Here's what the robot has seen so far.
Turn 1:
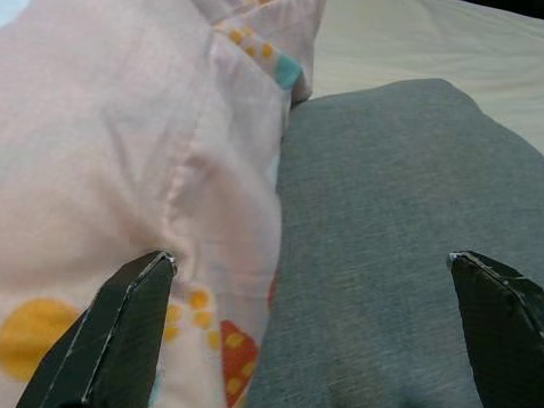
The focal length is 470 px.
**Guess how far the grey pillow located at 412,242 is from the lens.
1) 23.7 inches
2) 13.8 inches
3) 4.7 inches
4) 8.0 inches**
4) 8.0 inches

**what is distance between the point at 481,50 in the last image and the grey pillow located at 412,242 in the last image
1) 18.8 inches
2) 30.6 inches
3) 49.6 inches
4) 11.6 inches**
2) 30.6 inches

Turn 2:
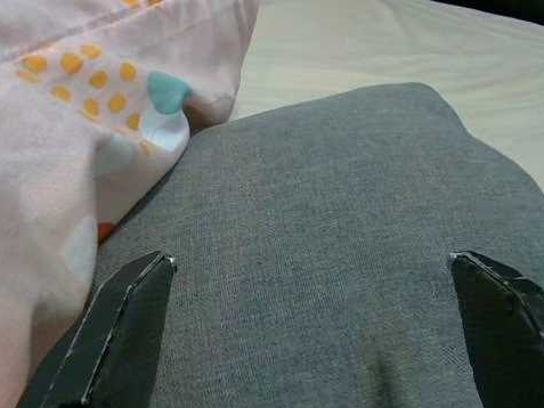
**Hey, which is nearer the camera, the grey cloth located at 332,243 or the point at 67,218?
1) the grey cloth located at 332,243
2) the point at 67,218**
2) the point at 67,218

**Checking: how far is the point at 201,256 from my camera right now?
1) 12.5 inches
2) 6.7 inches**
2) 6.7 inches

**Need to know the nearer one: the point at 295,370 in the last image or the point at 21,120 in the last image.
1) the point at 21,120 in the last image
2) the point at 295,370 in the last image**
1) the point at 21,120 in the last image

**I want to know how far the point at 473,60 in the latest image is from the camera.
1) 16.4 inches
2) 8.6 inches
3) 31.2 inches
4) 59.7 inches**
3) 31.2 inches

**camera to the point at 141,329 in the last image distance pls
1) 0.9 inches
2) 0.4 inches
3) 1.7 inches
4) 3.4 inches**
4) 3.4 inches

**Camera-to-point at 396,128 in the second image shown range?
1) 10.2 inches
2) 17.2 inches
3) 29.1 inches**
1) 10.2 inches

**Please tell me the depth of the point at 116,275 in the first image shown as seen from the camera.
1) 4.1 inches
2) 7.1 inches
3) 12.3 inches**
1) 4.1 inches

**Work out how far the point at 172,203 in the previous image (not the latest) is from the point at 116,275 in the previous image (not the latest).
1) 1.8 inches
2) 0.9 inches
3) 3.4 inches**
2) 0.9 inches

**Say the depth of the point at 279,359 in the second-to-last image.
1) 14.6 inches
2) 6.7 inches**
2) 6.7 inches

